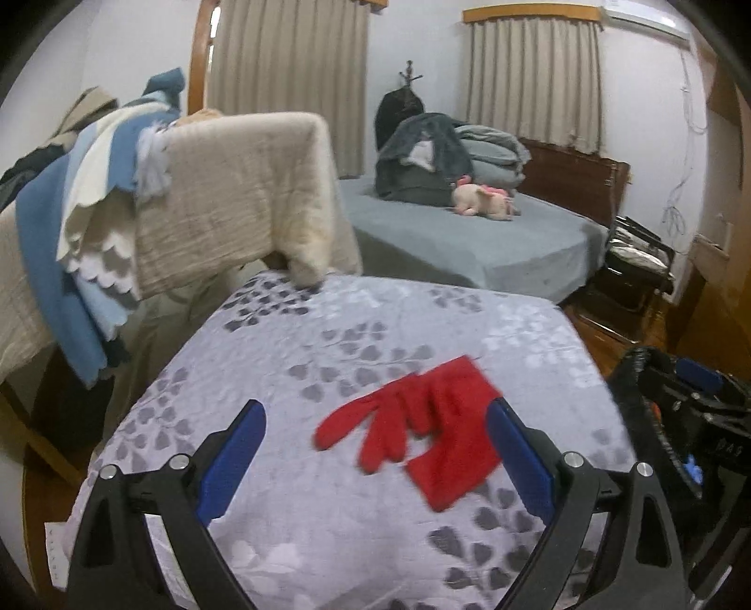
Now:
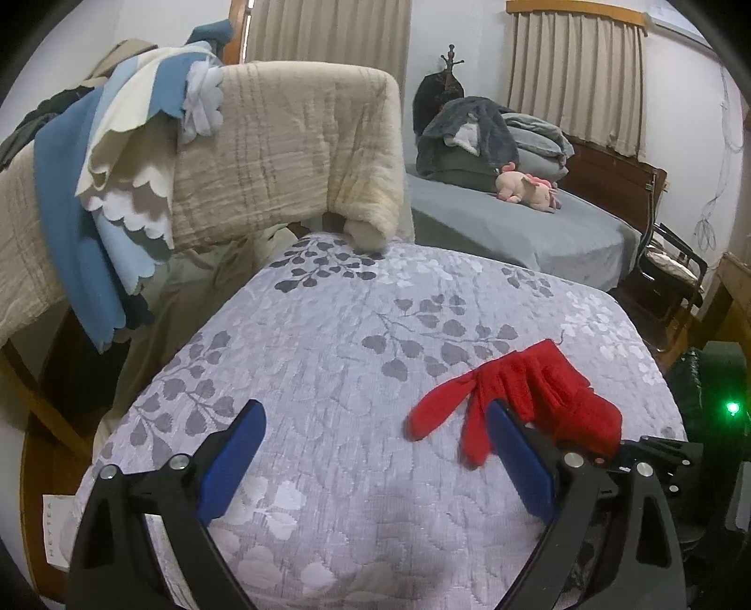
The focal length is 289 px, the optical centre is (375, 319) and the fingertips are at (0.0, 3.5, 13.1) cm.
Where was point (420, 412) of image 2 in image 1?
[324, 428]
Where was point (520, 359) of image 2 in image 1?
[420, 379]
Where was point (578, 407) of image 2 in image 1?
[472, 419]
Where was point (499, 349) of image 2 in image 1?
[411, 369]
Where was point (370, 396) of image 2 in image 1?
[289, 415]
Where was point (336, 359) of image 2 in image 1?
[266, 386]
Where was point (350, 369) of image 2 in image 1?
[276, 394]
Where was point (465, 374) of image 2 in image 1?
[369, 395]
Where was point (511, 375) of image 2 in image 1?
[409, 393]
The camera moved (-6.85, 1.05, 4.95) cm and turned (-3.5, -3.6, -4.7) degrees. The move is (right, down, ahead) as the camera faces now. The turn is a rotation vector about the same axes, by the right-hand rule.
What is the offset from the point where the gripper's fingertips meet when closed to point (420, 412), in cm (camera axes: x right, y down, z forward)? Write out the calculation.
Same point in image 1: (324, 428)
Lens distortion: too large to triangulate
Depth ≈ 19.7 cm
Right of the camera ≈ 3.2 cm
Down from the camera ≈ 6.6 cm
From the fingertips = (right, down, depth) − fingertips = (3.2, 6.6, 19.7) − (0.0, 3.5, 13.1) = (3.2, 3.1, 6.6) cm
Would the fingertips close on that exact spot? no
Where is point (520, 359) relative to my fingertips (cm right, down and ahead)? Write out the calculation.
Same point in image 1: (420, 379)
Lens distortion: too large to triangulate
Depth ≈ 22.4 cm
Right of the camera ≈ 12.5 cm
Down from the camera ≈ 3.4 cm
From the fingertips = (right, down, depth) − fingertips = (12.5, 3.4, 22.4) − (0.0, 3.5, 13.1) = (12.5, -0.1, 9.3) cm
Would the fingertips close on that exact spot? no
